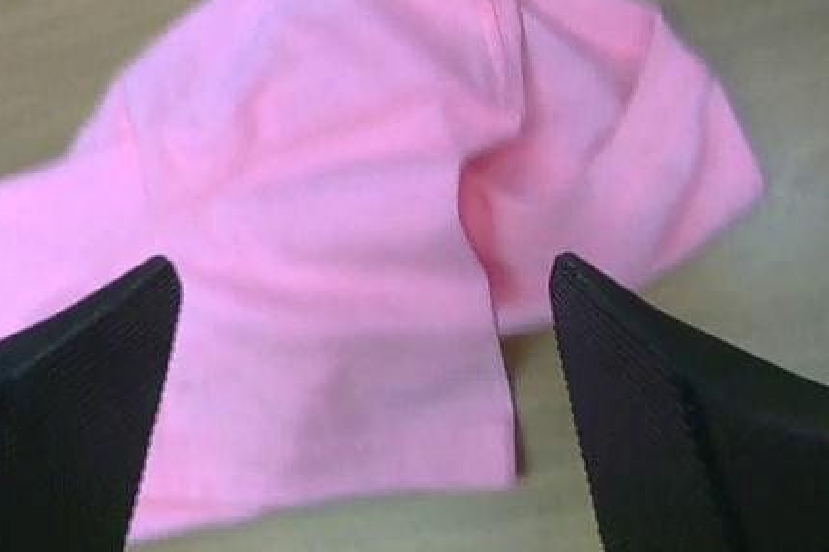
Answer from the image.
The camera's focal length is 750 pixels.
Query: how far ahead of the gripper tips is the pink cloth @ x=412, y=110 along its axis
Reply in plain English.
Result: The fingertips would draw level with the pink cloth @ x=412, y=110 after a forward move of 10.3 cm.
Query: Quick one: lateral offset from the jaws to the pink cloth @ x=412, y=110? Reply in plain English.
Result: The arm's lateral step to align the jaws with the pink cloth @ x=412, y=110 is 1.5 cm right.
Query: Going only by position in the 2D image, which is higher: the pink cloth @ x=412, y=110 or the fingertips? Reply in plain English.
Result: The pink cloth @ x=412, y=110 is higher in the 2D image.
